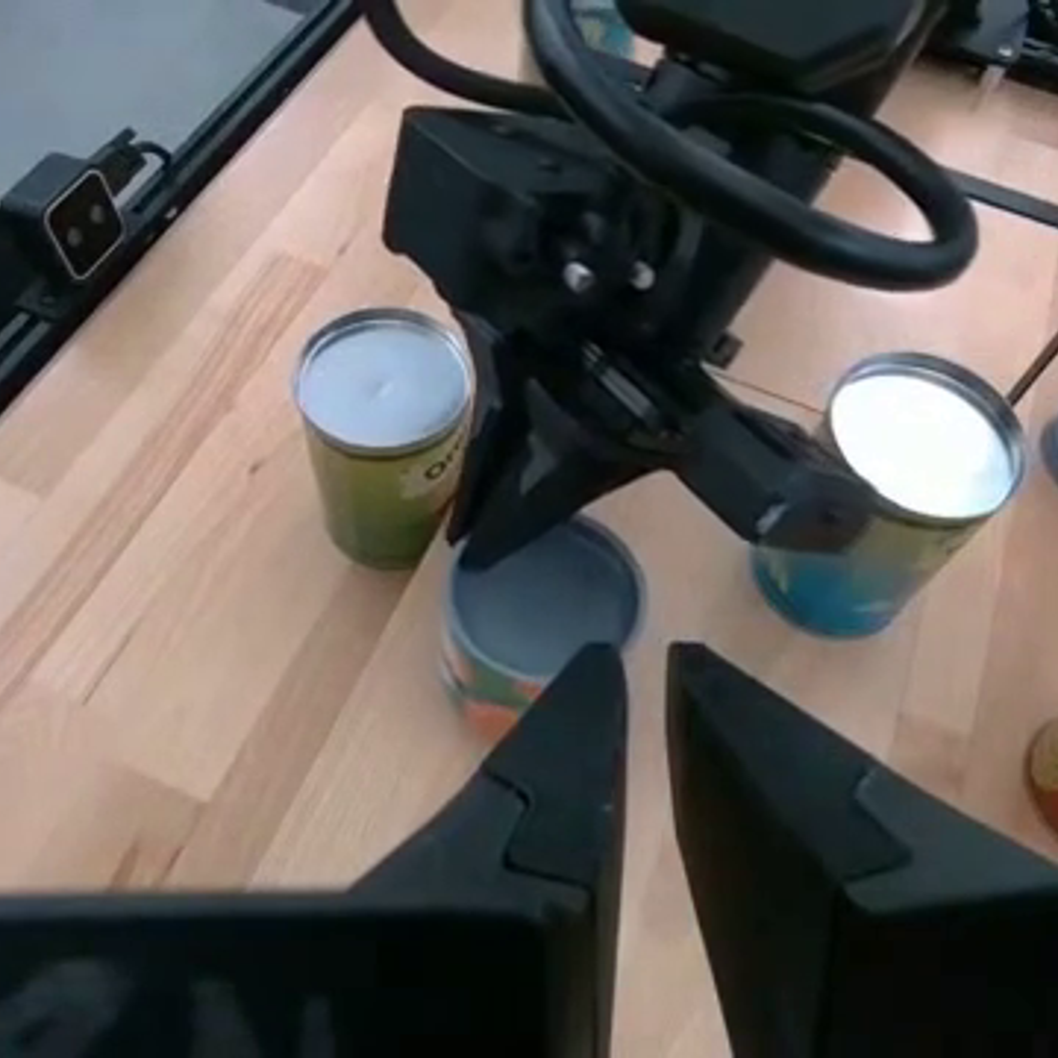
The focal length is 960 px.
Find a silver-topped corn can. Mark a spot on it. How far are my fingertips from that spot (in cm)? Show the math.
Where the fingertips would meet: at (649, 691), depth ≈ 10.9 cm
Silver-topped corn can: at (921, 427), depth ≈ 32.2 cm
Ahead = object depth - fingertip depth = 32.2 - 10.9 = 21.3 cm
Right of the fingertips ≈ 11.2 cm
Down from the fingertips ≈ -5.3 cm
Distance = √(ahead² + right² + down²) = √(21.3² + 11.2² + (-5.3)²) = 24.6 cm
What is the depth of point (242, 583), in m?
0.421
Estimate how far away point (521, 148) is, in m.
0.235
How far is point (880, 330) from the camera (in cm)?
53.0
